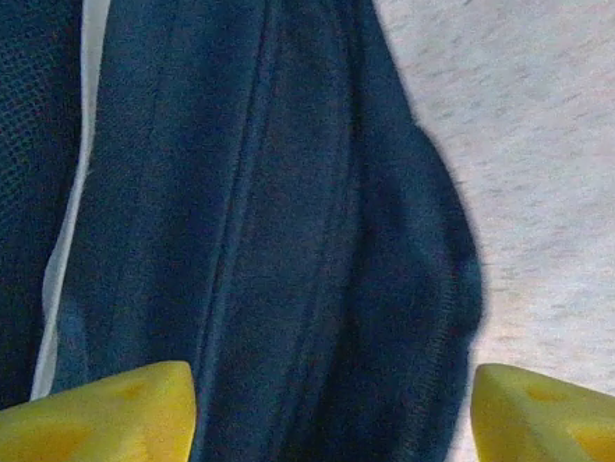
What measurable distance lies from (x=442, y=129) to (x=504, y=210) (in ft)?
0.17

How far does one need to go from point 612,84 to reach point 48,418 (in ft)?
1.11

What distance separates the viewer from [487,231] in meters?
0.27

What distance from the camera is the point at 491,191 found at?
27.2 cm

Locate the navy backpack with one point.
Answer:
[228,207]

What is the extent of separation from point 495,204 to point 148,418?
23.2 centimetres

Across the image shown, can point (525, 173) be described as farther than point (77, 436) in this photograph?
Yes

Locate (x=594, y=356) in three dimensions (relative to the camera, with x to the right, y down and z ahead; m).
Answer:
(0.151, 0.066, 0.283)

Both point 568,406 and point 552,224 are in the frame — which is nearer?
point 568,406

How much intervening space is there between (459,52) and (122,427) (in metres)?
0.26

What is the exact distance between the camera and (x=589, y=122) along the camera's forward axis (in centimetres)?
30.0

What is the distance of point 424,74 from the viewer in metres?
0.27

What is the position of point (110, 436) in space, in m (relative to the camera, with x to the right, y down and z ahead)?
(-0.024, 0.025, 0.069)

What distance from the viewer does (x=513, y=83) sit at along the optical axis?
0.934ft

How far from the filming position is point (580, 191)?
0.29 metres

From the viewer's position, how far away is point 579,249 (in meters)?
0.29

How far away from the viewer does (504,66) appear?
0.931 feet
